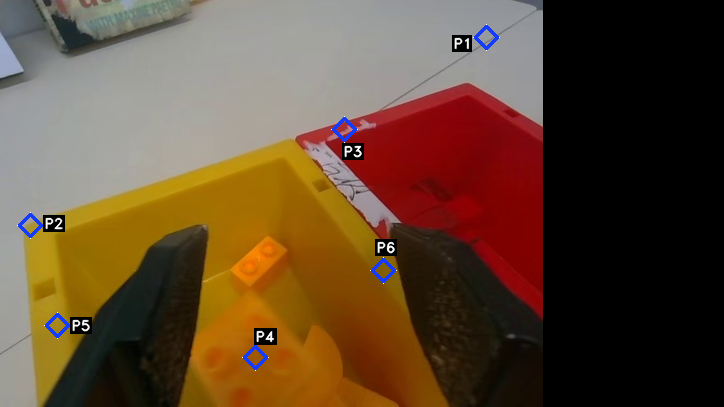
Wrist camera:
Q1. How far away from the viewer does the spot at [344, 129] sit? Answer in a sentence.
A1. Its depth is about 0.170 meters.

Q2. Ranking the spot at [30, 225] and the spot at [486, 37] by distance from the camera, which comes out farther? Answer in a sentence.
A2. That's the spot at [486, 37].

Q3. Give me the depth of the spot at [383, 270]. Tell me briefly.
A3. 0.119 meters.

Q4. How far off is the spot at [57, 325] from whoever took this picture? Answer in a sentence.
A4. That's 0.108 meters.

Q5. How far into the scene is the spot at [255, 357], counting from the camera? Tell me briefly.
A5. Somewhere near 0.138 meters.

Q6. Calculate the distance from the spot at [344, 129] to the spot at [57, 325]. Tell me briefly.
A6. Roughly 0.146 meters.

